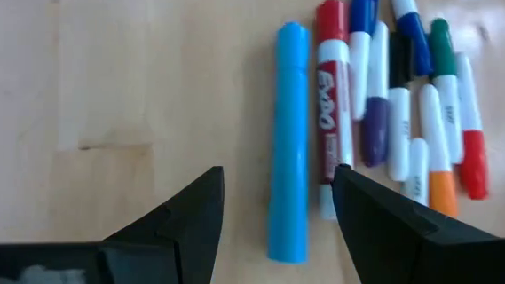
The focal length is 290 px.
To keep a tool well away from the purple-capped marker seen at 375,121, on which side of the blue marker seen at 288,184 should it wait, left or right in the image? Answer in JSON. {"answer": "left"}
When shrinking the frame from the left edge only, which survives the crop longest, the blue marker seen at 288,184 or the purple-capped marker seen at 375,121? Answer in JSON. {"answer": "the purple-capped marker"}
If you rotated this photo by 180 degrees, would the blue cap seen at 363,6 be the lower of the two, compared with the blue marker seen at 288,184? Answer in JSON. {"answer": "yes"}
